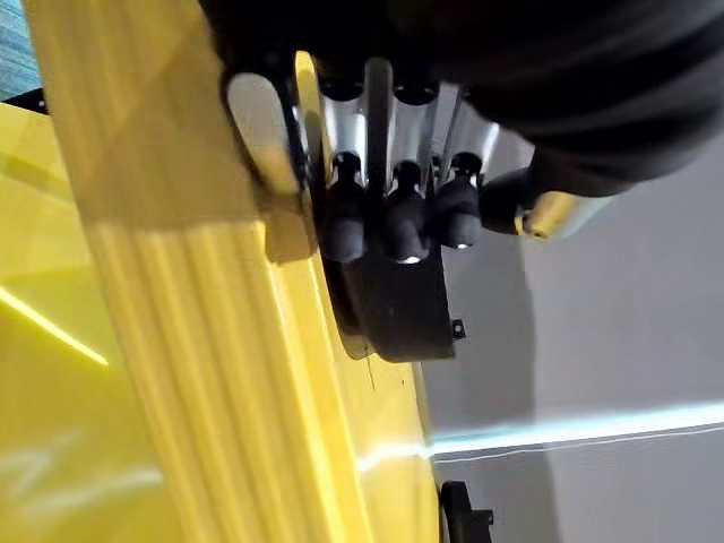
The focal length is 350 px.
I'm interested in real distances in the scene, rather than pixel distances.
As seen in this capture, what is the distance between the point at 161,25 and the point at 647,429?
3.247 ft

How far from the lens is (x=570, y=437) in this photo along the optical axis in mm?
792

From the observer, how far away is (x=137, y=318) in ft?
0.336

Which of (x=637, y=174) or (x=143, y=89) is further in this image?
(x=143, y=89)

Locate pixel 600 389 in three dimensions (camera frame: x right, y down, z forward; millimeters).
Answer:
(500, 211, 767)

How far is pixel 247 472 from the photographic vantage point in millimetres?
103

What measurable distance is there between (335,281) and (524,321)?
2.503ft

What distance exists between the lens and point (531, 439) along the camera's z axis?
32.10 inches

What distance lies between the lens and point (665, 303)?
712 mm

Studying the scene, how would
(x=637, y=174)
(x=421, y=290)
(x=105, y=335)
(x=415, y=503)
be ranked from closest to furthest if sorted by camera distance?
(x=637, y=174), (x=421, y=290), (x=415, y=503), (x=105, y=335)

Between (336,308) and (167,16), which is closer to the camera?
(167,16)

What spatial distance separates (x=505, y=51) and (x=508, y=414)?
892mm

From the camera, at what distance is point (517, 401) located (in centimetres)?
81.5

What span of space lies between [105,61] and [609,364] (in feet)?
2.979

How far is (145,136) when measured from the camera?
92 mm

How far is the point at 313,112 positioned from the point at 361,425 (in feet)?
0.332

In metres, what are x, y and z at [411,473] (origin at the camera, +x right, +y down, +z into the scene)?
(0.030, 0.129, 0.252)

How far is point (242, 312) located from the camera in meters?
0.093

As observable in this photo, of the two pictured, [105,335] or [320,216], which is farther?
[105,335]

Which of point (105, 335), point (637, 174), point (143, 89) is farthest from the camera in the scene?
point (105, 335)

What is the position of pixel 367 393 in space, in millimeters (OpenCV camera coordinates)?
(-1, 41, 143)

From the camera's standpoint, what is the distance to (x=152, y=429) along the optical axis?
11.0 centimetres

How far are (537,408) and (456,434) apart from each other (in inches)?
7.82
